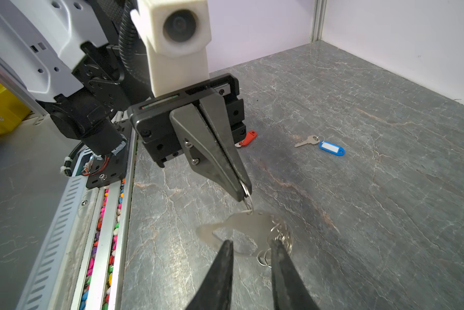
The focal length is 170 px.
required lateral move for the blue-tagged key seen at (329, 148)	right
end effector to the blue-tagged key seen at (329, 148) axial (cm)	24
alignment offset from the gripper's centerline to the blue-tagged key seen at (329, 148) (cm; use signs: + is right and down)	[16, 6]
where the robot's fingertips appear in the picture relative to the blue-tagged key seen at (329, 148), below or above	below
